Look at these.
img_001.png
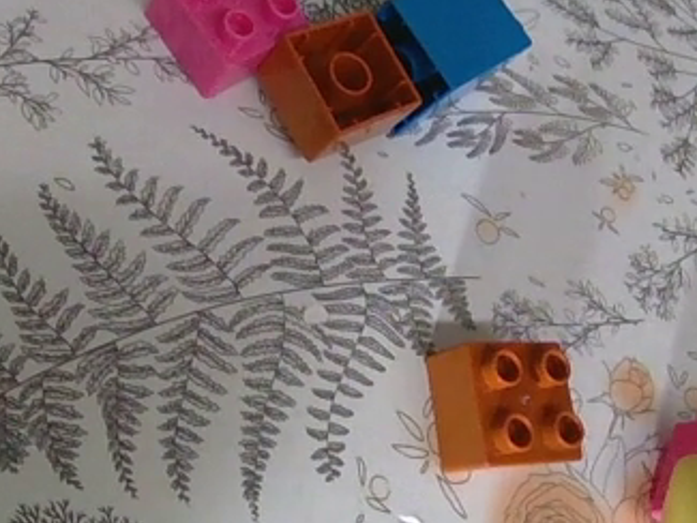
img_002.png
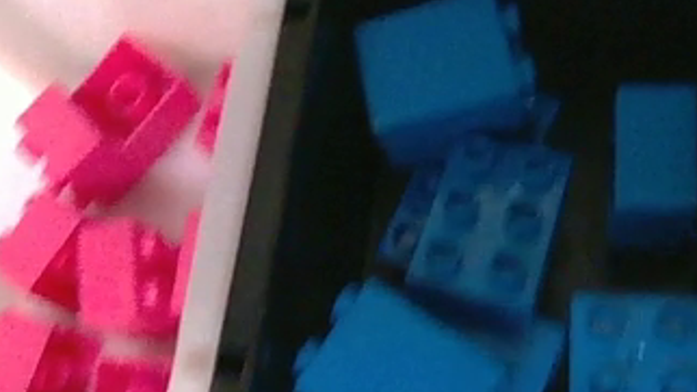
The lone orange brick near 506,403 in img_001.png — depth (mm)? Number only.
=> 214
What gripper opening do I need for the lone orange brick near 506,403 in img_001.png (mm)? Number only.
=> 36
